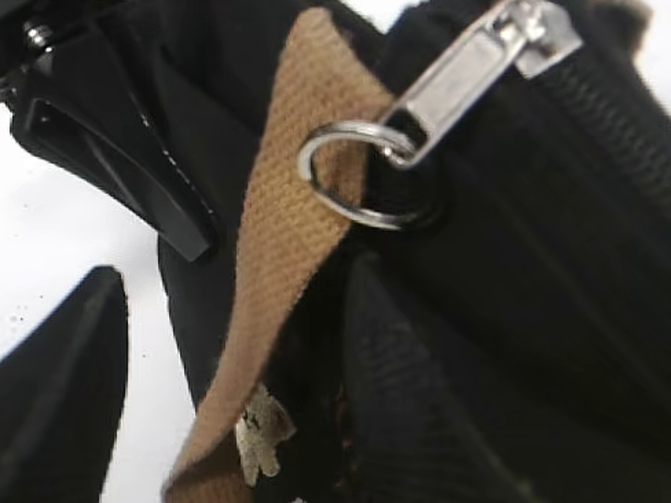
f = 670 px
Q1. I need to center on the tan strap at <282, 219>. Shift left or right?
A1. For the tan strap at <282, 219>, it's right.

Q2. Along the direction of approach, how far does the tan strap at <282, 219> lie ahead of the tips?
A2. Estimated 3.3 centimetres.

